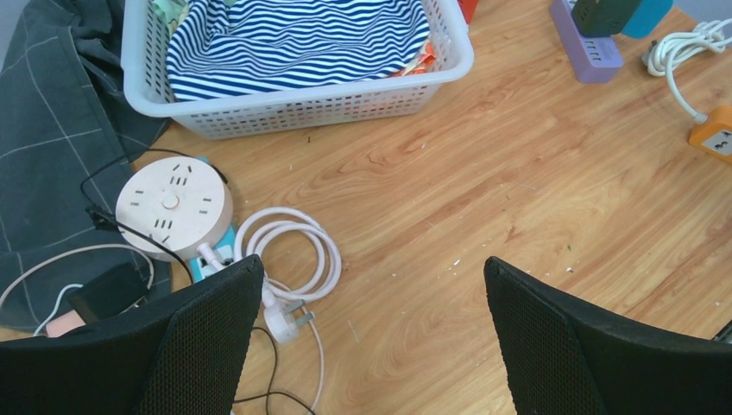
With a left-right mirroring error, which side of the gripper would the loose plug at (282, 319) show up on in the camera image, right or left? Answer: Right.
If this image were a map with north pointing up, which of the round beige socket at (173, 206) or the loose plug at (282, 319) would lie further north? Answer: The round beige socket.
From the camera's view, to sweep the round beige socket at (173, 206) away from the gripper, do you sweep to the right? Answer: No.
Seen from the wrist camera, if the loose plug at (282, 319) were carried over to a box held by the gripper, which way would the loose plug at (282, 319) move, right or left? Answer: Right.
